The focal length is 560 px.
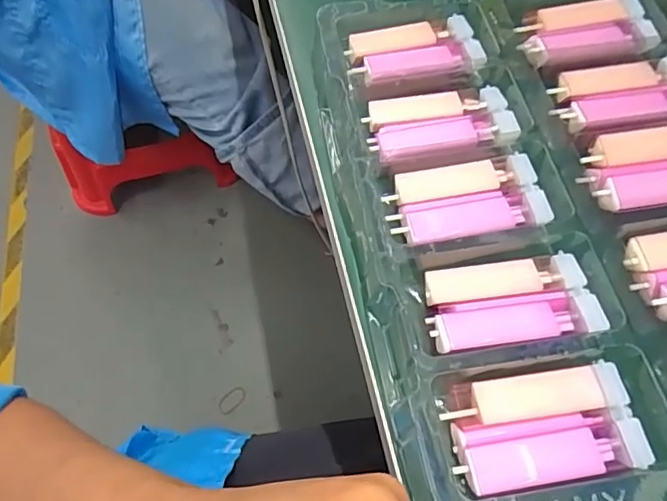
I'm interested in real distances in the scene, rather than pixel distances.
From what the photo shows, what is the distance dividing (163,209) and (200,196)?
0.086 m

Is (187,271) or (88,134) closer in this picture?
(88,134)

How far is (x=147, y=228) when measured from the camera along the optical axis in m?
1.189

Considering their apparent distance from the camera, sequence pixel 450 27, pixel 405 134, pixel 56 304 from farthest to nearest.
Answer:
pixel 56 304 > pixel 450 27 > pixel 405 134

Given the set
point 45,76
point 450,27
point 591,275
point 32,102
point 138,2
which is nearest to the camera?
point 591,275

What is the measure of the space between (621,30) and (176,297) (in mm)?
956

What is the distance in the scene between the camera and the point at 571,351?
9.12 inches

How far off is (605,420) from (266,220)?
991 millimetres

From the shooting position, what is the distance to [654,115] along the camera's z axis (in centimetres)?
29.5

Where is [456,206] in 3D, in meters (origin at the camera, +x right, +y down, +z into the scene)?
(0.058, -0.021, 0.270)

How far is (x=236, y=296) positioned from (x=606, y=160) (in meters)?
0.917

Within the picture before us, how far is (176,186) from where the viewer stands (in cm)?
121.2

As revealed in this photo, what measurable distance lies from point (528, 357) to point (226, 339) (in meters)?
0.896

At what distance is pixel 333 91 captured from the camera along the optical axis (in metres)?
0.304

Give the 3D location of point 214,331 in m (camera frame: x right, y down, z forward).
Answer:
(-0.235, 0.160, 1.101)

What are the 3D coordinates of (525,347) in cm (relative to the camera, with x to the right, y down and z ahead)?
(7.8, 4.0, 23.4)

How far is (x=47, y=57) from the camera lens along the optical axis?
78.5 cm

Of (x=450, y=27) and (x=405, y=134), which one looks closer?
(x=405, y=134)

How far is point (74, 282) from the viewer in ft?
3.785

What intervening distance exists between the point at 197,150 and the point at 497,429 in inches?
37.13

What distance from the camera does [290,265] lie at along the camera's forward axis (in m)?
1.140

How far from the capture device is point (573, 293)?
248mm

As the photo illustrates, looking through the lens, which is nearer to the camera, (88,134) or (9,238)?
(88,134)
